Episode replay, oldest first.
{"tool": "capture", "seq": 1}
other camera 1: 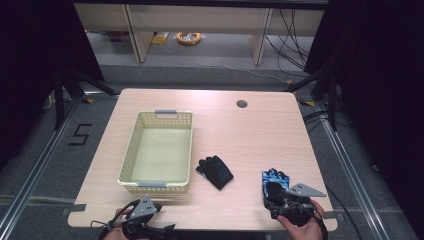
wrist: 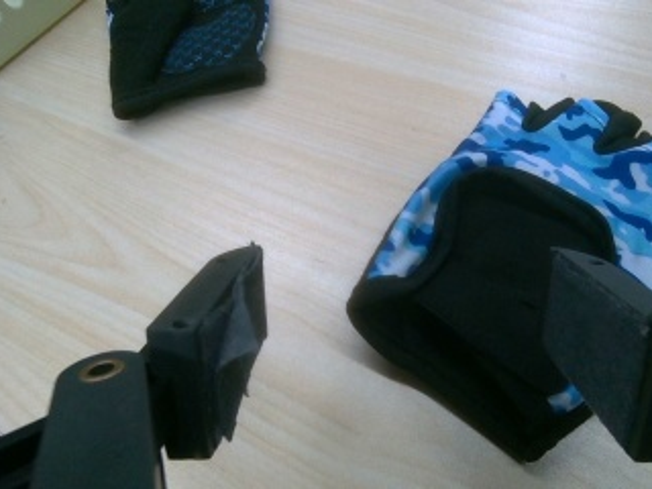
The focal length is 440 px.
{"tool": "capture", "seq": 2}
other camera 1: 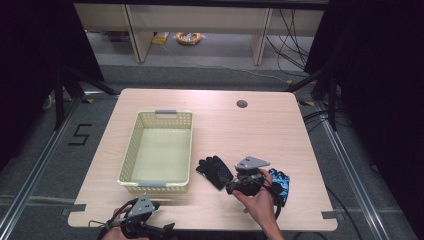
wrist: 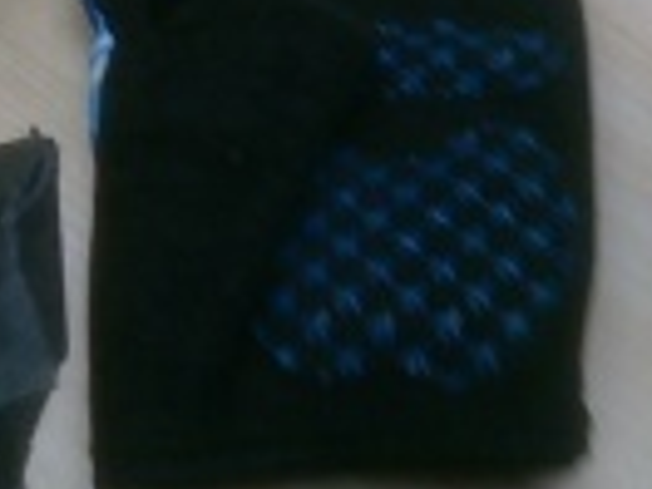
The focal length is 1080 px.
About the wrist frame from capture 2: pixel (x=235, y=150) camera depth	16.1 cm
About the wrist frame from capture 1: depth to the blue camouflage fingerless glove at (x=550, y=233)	12.8 cm
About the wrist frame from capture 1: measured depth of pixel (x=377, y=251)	12.9 cm
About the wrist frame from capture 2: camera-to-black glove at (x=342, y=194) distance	16.4 cm
